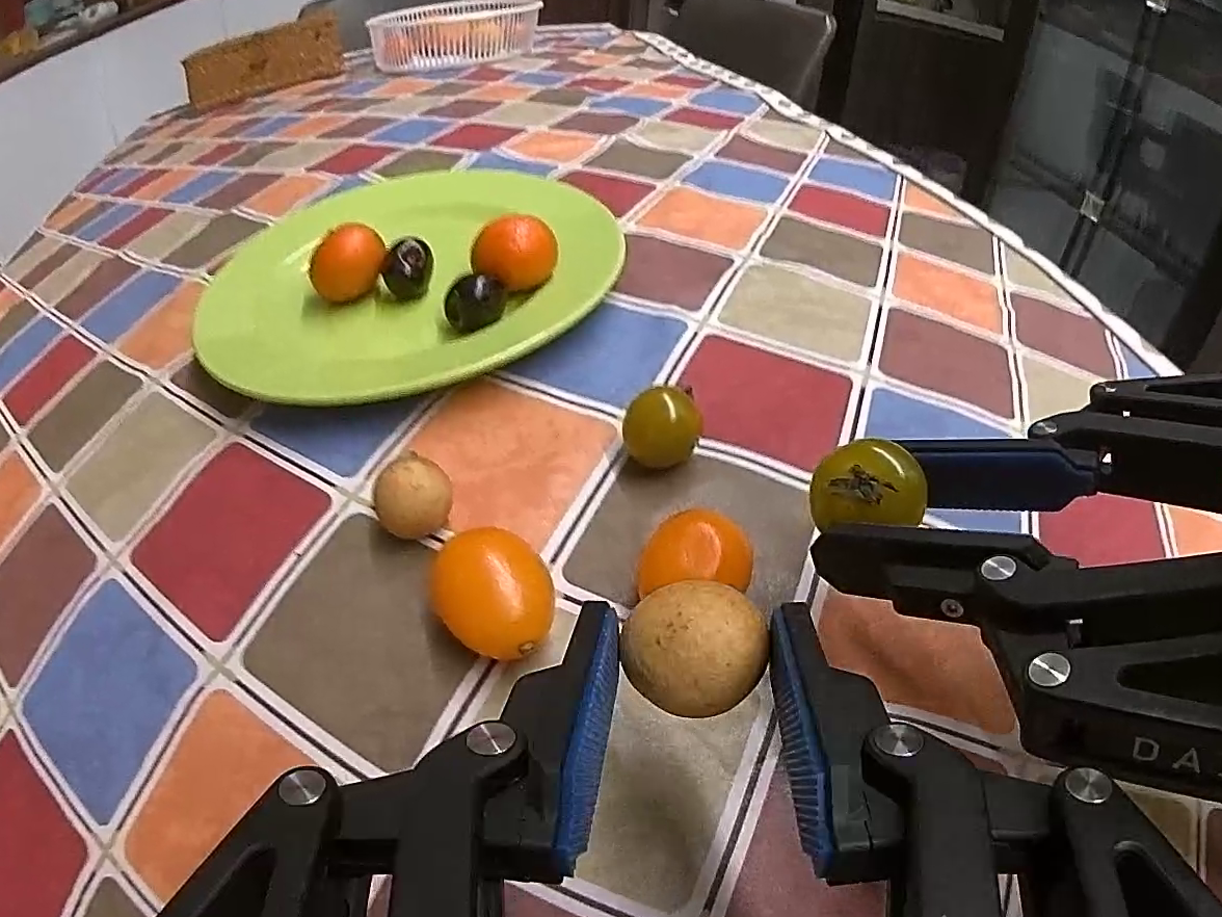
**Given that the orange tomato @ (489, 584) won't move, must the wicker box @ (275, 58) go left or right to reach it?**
Right

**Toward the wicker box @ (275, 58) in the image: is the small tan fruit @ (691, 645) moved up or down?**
Up

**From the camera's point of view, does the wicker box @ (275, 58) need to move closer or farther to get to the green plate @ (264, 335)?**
Closer

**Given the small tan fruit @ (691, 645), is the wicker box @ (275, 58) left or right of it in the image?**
Left

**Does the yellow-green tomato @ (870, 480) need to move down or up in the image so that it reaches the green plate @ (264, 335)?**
Up

